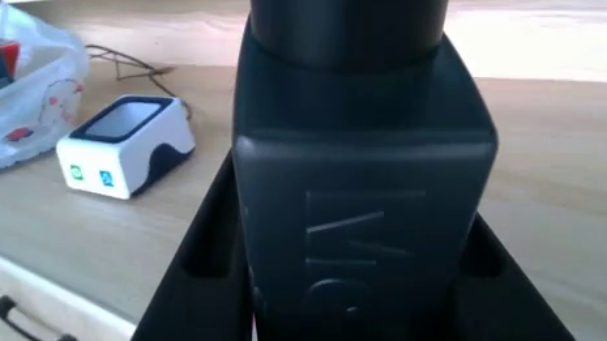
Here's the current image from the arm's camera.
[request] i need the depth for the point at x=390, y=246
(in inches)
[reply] Approx. 2.7 inches.
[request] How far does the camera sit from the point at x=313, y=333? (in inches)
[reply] Approx. 3.2 inches.
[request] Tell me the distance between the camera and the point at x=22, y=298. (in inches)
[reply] Approx. 15.0 inches.
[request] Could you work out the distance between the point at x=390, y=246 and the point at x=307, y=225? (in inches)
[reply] Approx. 0.6 inches.
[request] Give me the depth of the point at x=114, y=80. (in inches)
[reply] Approx. 32.4 inches.
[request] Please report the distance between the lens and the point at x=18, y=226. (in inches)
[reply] Approx. 16.0 inches.
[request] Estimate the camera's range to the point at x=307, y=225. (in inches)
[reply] Approx. 2.5 inches.
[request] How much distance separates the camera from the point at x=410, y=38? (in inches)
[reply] Approx. 2.5 inches.
